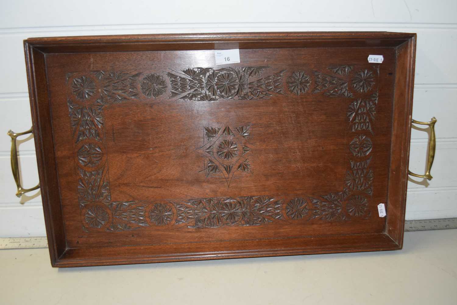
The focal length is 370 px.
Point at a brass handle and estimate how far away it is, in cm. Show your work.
Position in the image: (17, 163)
Edges: (15, 132), (21, 195)
Size in the image = √((21 − 15)² + (195 − 132)²) = 63 px
Physical size ≈ 8.9 cm
Depth = focal length × physical size ÷ size in the image = 370 × 8.9 ÷ 63 = 52.3 cm
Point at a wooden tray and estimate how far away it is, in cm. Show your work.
Position in the image: (221, 145)
Edges: (38, 150), (408, 139)
Size in the image = √((408 − 38)² + (150 − 139)²) = 370 px
Physical size ≈ 55.5 cm
Depth = focal length × physical size ÷ size in the image = 370 × 55.5 ÷ 370 = 55.5 cm
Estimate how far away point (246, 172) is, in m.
0.56
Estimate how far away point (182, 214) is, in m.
0.57
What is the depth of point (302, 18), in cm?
61.4
